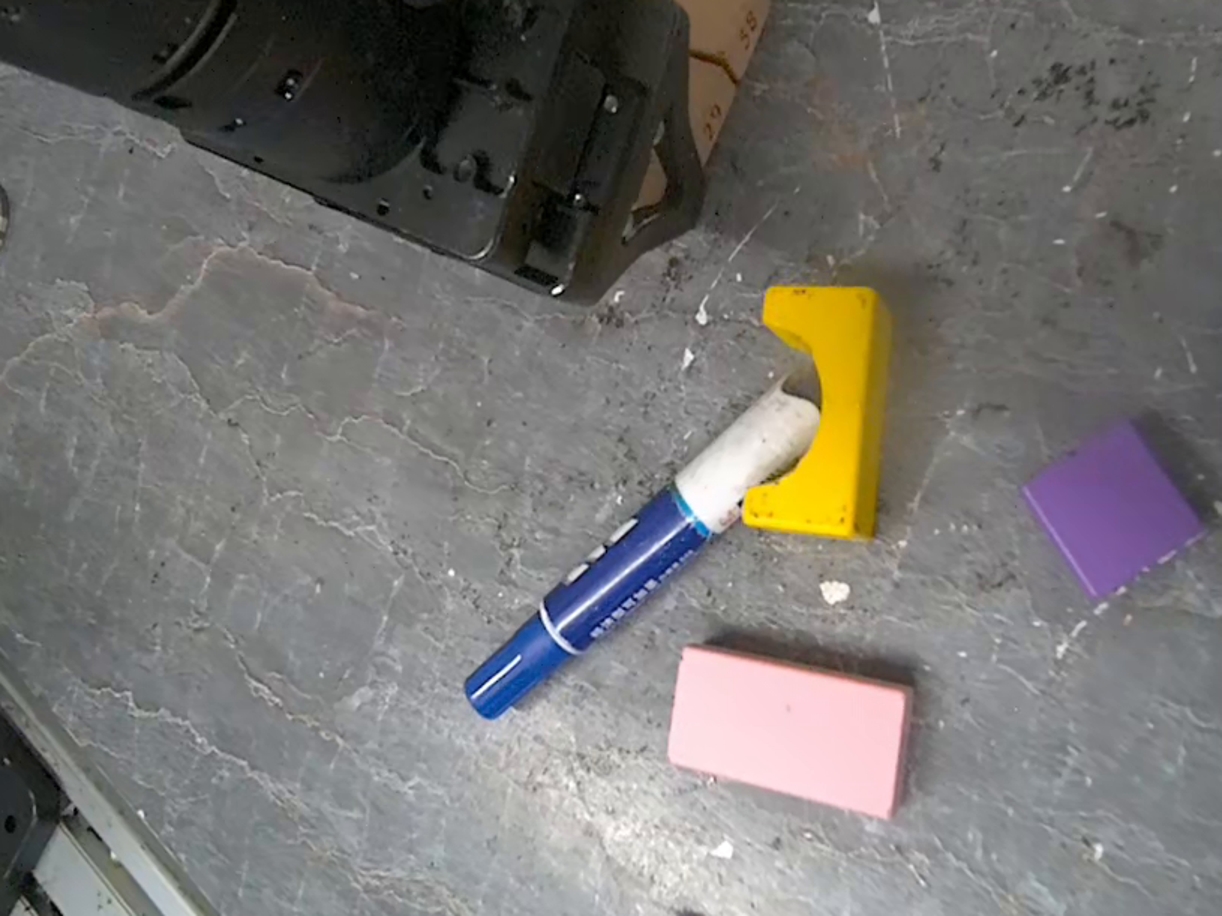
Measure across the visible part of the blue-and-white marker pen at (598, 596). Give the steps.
Physical span ≈ 12.5 cm
Edge pixels: (477, 711), (808, 400)
Apparent span = √((808 − 477)² + (711 − 400)²) = 454 px
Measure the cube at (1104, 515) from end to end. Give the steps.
Physical span ≈ 2.8 cm
Edge pixels: (1059, 547), (1165, 473)
Apparent span = √((1165 − 1059)² + (547 − 473)²) = 129 px
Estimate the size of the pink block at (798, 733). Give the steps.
Physical span ≈ 5.9 cm
Edge pixels: (674, 708), (902, 754)
Apparent span = √((902 − 674)² + (754 − 708)²) = 233 px
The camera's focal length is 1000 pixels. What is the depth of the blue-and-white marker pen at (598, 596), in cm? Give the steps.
Distance from the camera = focal length × physical span ÷ apparent span = 1000 × 12.5 ÷ 454 = 27.5 cm
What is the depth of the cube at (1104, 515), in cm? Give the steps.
Distance from the camera = focal length × physical span ÷ apparent span = 1000 × 2.8 ÷ 129 = 21.7 cm
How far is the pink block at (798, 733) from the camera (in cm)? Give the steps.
Distance from the camera = focal length × physical span ÷ apparent span = 1000 × 5.9 ÷ 233 = 25.3 cm
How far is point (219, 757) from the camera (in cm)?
34.0
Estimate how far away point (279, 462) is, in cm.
34.9
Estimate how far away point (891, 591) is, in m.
0.264
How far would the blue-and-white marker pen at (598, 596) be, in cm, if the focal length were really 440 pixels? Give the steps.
Distance from the camera = focal length × physical span ÷ apparent span = 440 × 12.5 ÷ 454 = 12.1 cm
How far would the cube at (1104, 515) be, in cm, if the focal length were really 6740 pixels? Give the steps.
Distance from the camera = focal length × physical span ÷ apparent span = 6740 × 2.8 ÷ 129 = 146.3 cm
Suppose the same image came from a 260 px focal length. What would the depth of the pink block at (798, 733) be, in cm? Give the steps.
Distance from the camera = focal length × physical span ÷ apparent span = 260 × 5.9 ÷ 233 = 6.6 cm
